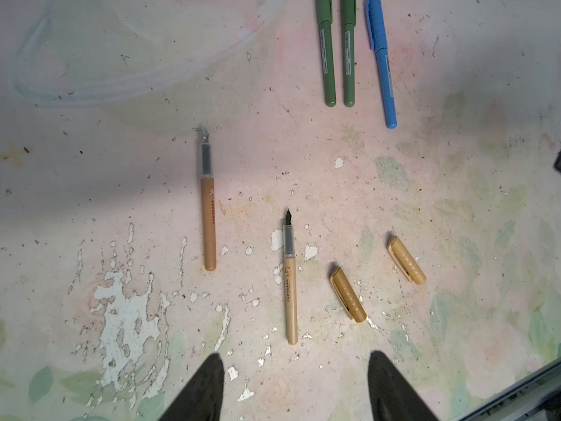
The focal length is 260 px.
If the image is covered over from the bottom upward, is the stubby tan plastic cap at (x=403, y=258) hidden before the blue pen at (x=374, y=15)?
Yes

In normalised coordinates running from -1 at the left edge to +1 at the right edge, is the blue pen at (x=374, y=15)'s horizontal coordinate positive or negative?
Positive

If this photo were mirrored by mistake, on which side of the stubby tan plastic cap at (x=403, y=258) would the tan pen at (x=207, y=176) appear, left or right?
Right

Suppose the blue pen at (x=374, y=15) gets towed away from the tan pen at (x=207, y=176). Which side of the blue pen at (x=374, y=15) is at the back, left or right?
Left

